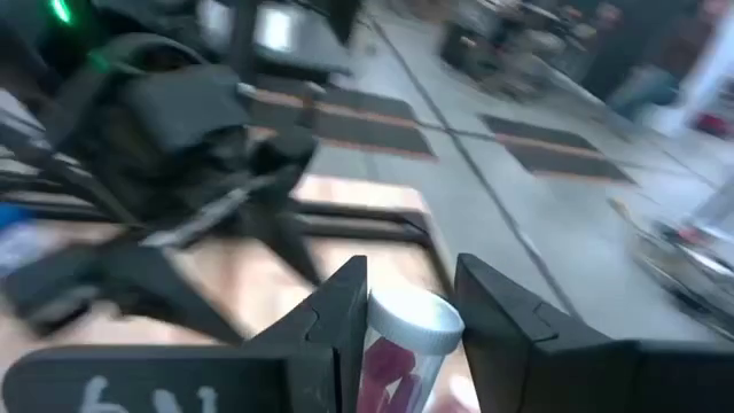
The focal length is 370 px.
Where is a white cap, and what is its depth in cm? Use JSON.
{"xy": [411, 316], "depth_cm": 8.9}
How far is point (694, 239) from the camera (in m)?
2.840
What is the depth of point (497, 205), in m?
2.710
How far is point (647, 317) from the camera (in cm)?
218.5
